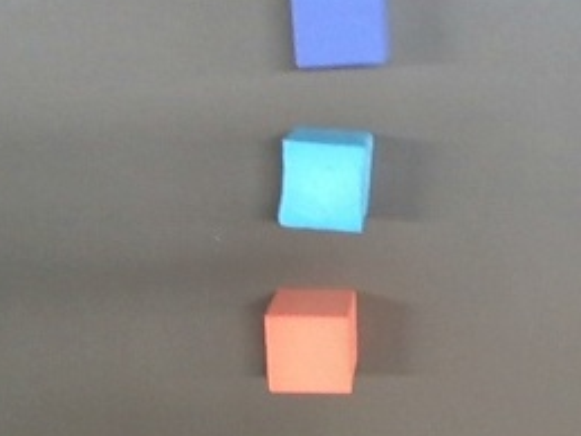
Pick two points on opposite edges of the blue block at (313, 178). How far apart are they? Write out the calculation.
Actual size ≈ 6.1 cm
Endpoints: (283, 177), (368, 182)
Size in the image = √((368 - 283)² + (182 - 177)²) = 85 px
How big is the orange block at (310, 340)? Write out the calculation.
Actual size ≈ 7.6 cm
Endpoints: (310, 291), (310, 392)
Size in the image = 392 - 291 = 101 px
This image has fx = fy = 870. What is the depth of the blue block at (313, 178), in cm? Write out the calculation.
Distance = focal length × actual size / size in the image = 870 × 6.1 / 85 = 62.4 cm
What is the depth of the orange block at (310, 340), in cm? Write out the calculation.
Distance = focal length × actual size / size in the image = 870 × 7.6 / 101 = 65.5 cm
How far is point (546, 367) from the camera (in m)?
0.693
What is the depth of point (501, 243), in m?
0.670
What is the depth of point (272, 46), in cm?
64.7
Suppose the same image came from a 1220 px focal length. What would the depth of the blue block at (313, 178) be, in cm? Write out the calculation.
Distance = focal length × actual size / size in the image = 1220 × 6.1 / 85 = 87.6 cm
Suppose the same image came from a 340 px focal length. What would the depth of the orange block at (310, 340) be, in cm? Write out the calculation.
Distance = focal length × actual size / size in the image = 340 × 7.6 / 101 = 25.6 cm
